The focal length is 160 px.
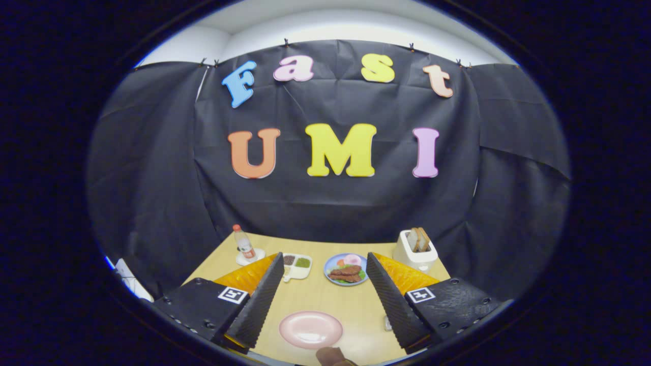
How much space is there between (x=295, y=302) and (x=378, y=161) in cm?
80.4

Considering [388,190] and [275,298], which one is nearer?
[275,298]

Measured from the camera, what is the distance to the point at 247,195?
2.843 ft

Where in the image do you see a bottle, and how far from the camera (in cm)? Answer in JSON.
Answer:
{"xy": [244, 243], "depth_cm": 58.0}

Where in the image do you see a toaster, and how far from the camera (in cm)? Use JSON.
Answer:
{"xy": [416, 251], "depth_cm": 52.9}

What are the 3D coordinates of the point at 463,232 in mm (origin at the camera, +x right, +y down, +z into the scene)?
(914, 356, 794)

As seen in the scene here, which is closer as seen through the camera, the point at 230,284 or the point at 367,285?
the point at 230,284

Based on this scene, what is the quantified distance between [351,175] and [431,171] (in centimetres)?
45.5

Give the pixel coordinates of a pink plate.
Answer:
(311, 329)

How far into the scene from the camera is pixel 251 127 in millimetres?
750

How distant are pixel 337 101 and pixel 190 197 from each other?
105.9cm

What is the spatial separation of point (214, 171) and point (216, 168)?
1.02 inches

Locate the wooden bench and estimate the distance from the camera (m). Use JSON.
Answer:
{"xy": [325, 297], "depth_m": 0.467}

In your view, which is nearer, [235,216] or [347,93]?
[347,93]

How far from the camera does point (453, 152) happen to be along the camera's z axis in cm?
72.1

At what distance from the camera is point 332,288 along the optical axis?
20.11 inches

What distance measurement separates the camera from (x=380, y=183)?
2.667 ft

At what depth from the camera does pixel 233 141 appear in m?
0.770

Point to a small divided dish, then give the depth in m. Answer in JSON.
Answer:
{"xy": [297, 265], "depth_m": 0.620}

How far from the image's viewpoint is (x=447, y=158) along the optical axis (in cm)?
73.8

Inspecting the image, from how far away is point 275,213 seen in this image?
89.3 centimetres

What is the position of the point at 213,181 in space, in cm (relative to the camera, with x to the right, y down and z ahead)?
(-71.8, -3.9, 82.1)
